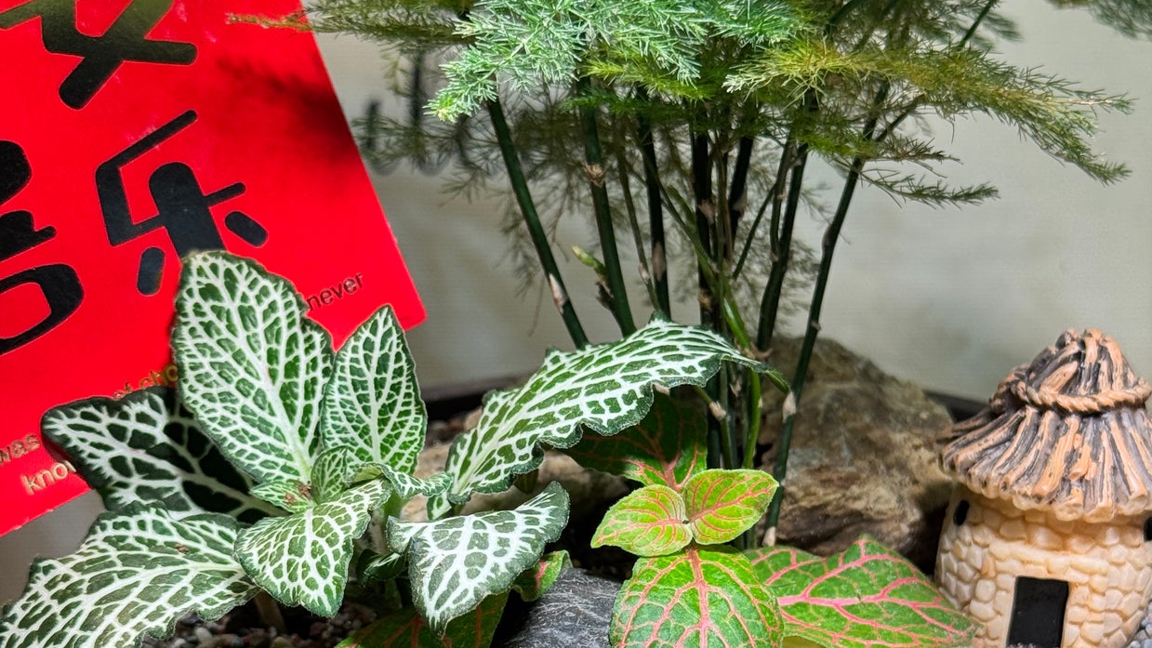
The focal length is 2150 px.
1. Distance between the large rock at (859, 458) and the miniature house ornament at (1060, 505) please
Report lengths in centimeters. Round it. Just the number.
5
